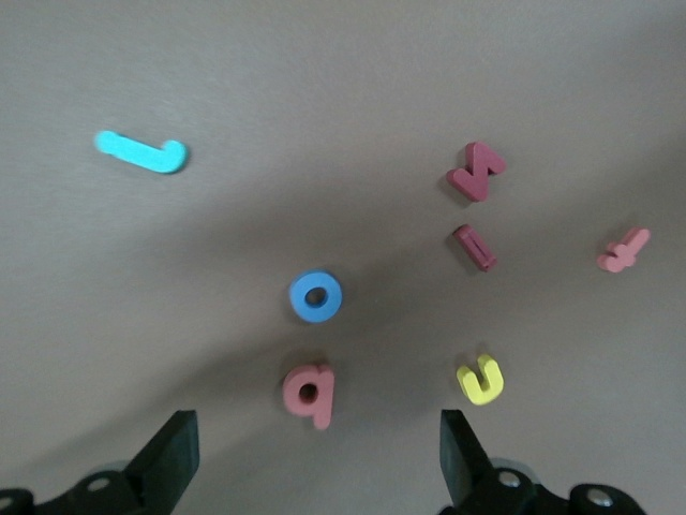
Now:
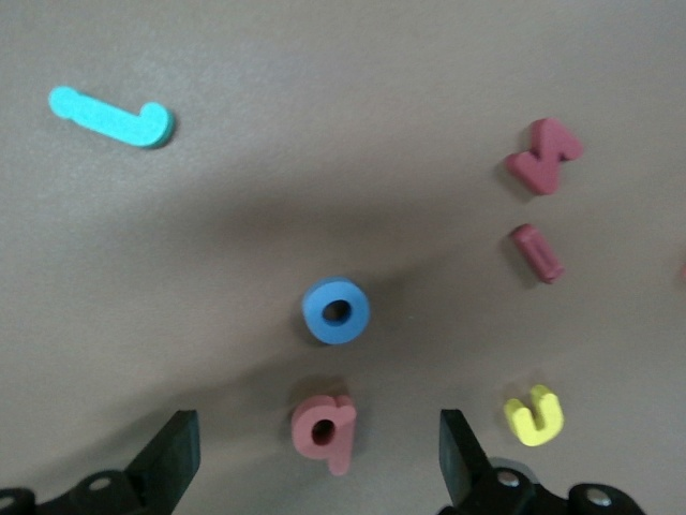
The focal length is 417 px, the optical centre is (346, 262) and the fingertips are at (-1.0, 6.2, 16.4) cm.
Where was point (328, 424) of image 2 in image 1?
[312, 387]
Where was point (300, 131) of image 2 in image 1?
[284, 157]
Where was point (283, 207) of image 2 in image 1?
[272, 216]
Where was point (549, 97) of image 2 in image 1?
[479, 124]
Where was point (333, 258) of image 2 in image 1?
[313, 254]
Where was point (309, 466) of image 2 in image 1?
[297, 422]
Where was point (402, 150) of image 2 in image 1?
[364, 169]
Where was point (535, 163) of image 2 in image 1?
[469, 177]
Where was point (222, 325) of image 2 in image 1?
[225, 310]
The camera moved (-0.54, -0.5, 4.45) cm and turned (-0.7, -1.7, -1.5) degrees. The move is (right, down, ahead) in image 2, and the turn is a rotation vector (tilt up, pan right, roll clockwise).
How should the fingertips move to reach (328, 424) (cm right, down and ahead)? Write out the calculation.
In image 1: (312, 387)
Lens distortion: small
Corrected for the turn = (312, 387) rotated by (0.7, 1.7, 1.5) degrees = (321, 380)
Parallax in y = 380 - 424 = -44 px
Pixels from centre = 380 - 262 = 118 px
Depth = (focal length · move down - pixels from centre · move ahead) / parallax = (417 · (-0.5) - 118 · 4.45) / (-44) = (-208.5 - 525.1) / (-44) = -733.6 / (-44) = 16.7 cm
Right of the camera = (x - centre x) · depth / focal length = (328 - 346) · 16.7 / 417 = -0.7 cm
Down from the camera = (y - centre y) · depth / focal length = (424 - 262) · 16.7 / 417 = 6.5 cm
From the fingertips = (right, down, depth) - fingertips = (-0.7, 6.5, 16.7) - (-1.0, 6.2, 16.4) = (0.3, 0.3, 0.3) cm
Between the fingers? yes
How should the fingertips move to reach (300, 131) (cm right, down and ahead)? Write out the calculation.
In image 1: (284, 157)
Lens distortion: small
Corrected for the turn = (284, 157) rotated by (0.7, 1.7, 1.5) degrees = (299, 151)
Parallax in y = 151 - 131 = 20 px
Pixels from centre = 151 - 262 = -111 px
Depth = (focal length · move down - pixels from centre · move ahead) / parallax = (417 · (-0.5) - (-111) · 4.45) / 20 = (-208.5 - (-493.95)) / 20 = 285.45 / 20 = 14.3 cm
Right of the camera = (x - centre x) · depth / focal length = (300 - 346) · 14.3 / 417 = -1.6 cm
Down from the camera = (y - centre y) · depth / focal length = (131 - 262) · 14.3 / 417 = -4.5 cm
From the fingertips = (right, down, depth) - fingertips = (-1.6, -4.5, 14.3) - (-1.0, 6.2, 16.4) = (-0.6, -10.7, -2.1) cm
Between the fingers? no
